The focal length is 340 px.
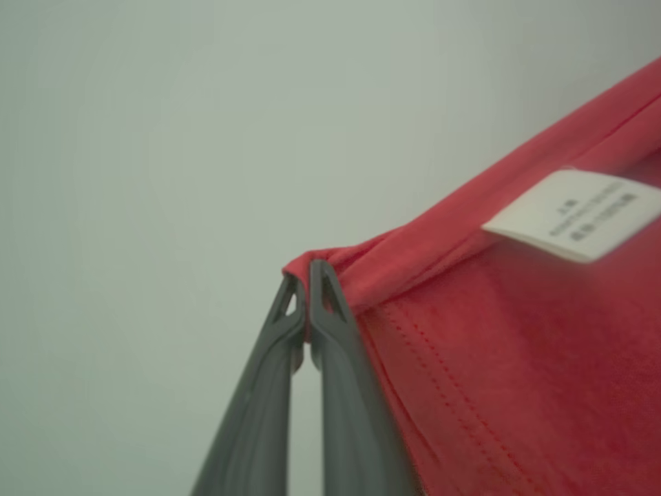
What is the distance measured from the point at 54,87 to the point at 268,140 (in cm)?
25.2

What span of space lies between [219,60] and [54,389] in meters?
0.418

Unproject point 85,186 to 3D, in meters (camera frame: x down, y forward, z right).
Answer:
(-0.070, 0.350, -0.274)

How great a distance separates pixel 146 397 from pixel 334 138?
0.372 meters

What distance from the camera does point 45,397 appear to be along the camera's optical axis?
1.070 feet

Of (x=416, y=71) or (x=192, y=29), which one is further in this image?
(x=416, y=71)

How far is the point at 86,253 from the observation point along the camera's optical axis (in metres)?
0.345

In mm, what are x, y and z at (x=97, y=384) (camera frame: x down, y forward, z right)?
(150, 336, -257)

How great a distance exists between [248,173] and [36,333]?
298 millimetres

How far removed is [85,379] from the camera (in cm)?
33.4

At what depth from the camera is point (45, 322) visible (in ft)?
1.090

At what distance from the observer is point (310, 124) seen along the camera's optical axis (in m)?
0.402

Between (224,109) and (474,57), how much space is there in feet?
1.096

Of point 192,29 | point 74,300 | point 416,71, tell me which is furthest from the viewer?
point 416,71

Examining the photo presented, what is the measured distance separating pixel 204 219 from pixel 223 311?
0.354 ft

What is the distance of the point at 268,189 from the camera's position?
38.8 cm

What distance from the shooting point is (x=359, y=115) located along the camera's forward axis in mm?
419

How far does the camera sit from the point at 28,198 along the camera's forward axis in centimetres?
34.0

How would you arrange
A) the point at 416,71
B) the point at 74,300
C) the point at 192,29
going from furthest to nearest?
the point at 416,71
the point at 192,29
the point at 74,300

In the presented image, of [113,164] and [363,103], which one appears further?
[363,103]

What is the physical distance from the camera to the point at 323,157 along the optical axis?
40.7cm

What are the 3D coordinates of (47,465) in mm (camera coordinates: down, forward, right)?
(244, 323, -317)
